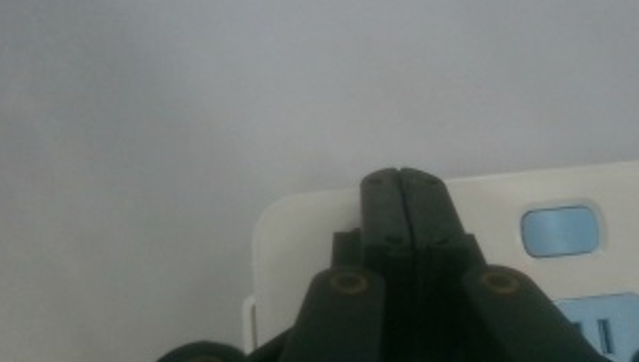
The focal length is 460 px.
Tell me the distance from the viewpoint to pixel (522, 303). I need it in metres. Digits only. 0.064
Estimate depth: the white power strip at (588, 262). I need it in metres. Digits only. 0.105
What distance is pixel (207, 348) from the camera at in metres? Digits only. 0.062
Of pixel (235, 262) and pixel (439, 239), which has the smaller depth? pixel (439, 239)
